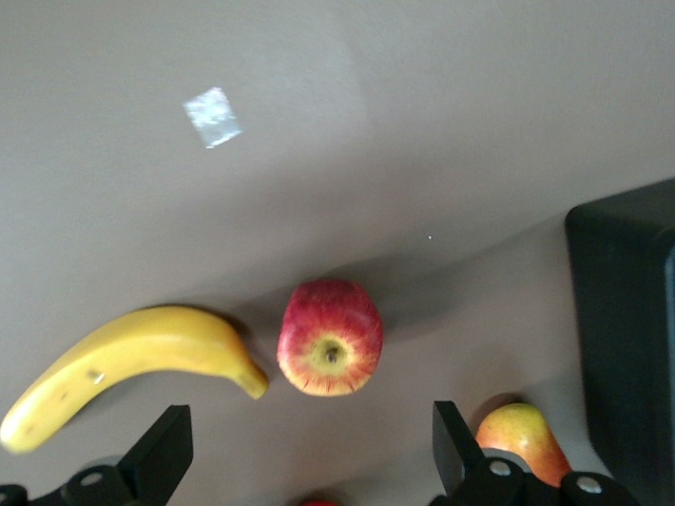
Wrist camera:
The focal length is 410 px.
Input: Camera-frame coordinates of the banana (x right, y down, z forward), in centimeters?
Output: (-11.2, 5.1, 26.0)
Input: What would the coordinates of the apple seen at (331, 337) be in the camera's reference frame (x right, y down, z forward), in centimeters?
Output: (-0.5, 4.6, 23.6)
